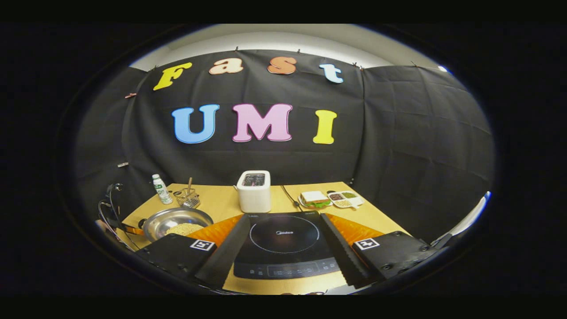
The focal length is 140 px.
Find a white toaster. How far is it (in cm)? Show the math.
Location: (254, 191)
Edges: (237, 192), (270, 191)
Span in pixels = √((270 - 237)² + (192 - 191)²) = 33 px
Physical span ≈ 11.9 cm
Distance = focal length · physical span / span in pixels = 140 · 11.9 / 33 = 50.5 cm
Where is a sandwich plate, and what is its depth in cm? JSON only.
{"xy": [314, 199], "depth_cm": 54.7}
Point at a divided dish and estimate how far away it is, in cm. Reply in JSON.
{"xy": [345, 199], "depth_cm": 59.8}
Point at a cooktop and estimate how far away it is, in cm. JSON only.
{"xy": [283, 243], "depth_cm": 30.6}
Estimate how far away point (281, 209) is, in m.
0.558
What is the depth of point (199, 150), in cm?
76.7
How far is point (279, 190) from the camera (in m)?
0.748
